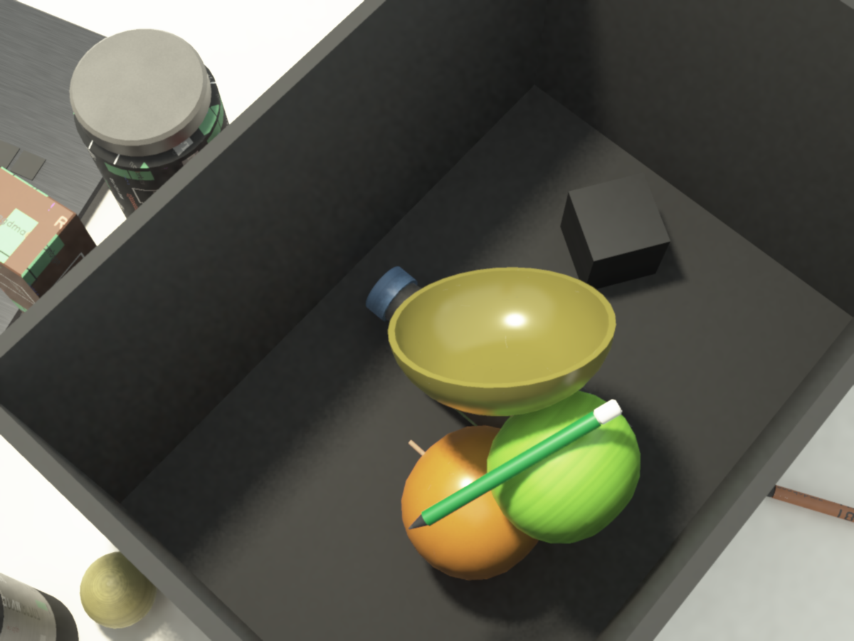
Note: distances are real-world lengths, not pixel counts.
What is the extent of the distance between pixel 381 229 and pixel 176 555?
0.732 feet

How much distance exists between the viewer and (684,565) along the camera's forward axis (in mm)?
412

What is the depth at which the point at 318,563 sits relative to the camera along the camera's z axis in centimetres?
62.2

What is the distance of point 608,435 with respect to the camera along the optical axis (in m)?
0.498

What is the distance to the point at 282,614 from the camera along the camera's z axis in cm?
61.2

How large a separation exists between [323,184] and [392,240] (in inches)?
5.01

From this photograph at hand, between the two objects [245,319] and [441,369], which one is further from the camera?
[245,319]

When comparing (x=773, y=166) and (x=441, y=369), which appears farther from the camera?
(x=773, y=166)

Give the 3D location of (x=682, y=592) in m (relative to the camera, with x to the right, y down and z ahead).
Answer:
(0.091, 0.097, 0.403)

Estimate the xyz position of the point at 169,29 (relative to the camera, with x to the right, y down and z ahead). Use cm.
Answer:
(-17.2, -19.4, 75.4)

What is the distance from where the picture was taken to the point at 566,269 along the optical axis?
0.686 m

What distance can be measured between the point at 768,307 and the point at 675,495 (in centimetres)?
13.1

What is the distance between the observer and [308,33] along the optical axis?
2.469 feet

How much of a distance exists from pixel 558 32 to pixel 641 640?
1.288ft

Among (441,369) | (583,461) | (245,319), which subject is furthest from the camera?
(245,319)

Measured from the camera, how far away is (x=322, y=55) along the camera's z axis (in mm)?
486

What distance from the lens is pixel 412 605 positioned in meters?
0.614
